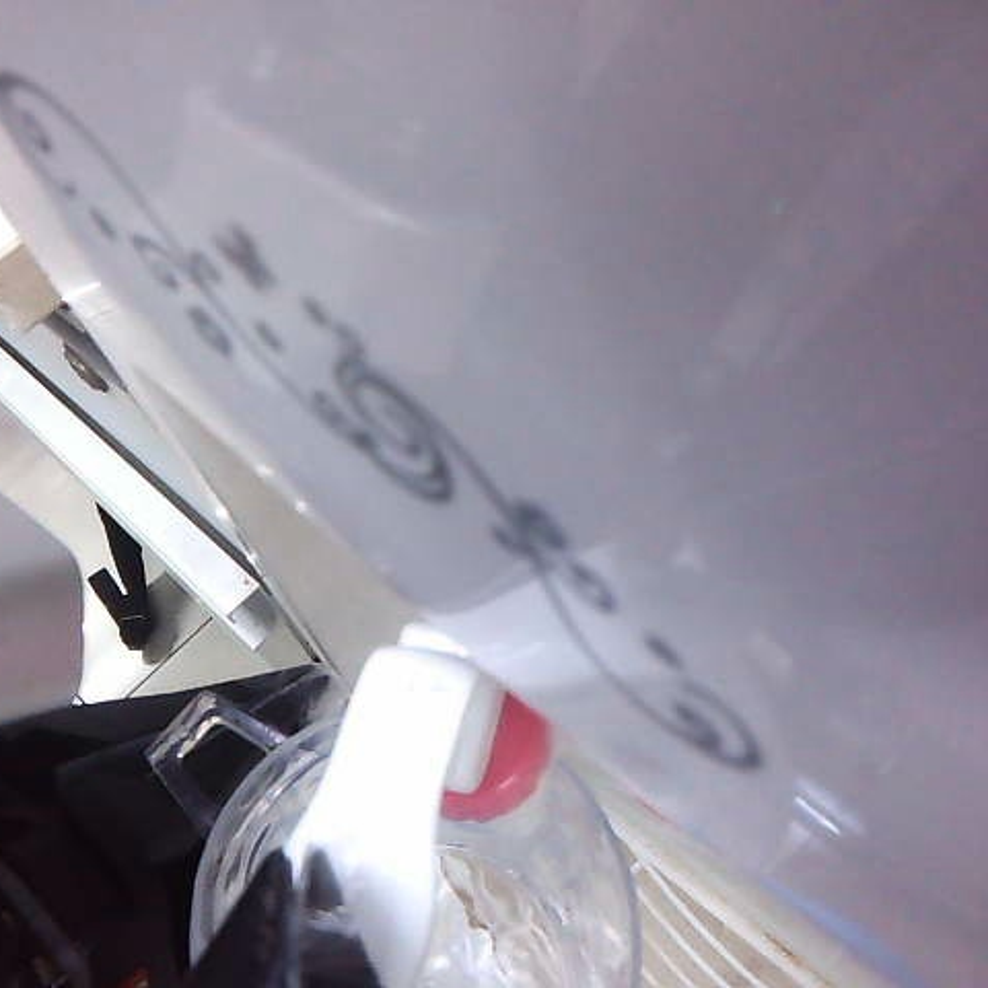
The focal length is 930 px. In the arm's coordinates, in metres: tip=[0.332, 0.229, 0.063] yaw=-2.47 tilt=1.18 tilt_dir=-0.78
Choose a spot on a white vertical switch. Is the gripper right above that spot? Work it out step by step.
White vertical switch: at (396, 793)
Going straight down, the gripper lands at: (297, 862)
Gap right in the image ≈ 0.011 m
Gap up in the image ≈ 0.007 m
Image right, in the arm's axes = (cos(yaw), sin(yaw)) = (cos(-2.47), sin(-2.47)) = (-0.783, -0.622)
Image up, in the arm's axes = (-sin(yaw), cos(yaw)) = (0.622, -0.783)
Move = gap right × image right + gap up × image up = 0.011 × (-0.783, -0.622) + 0.007 × (0.622, -0.783) = (-0.004, -0.012) m
Goal = tip + move = (0.332, 0.229) + (-0.004, -0.012) = (0.328, 0.217) m
Length of the move = √((-0.004)² + (-0.012)²) = 0.013 m
Lined up (within 0.02 m)? 0.013 < 0.02, so yes
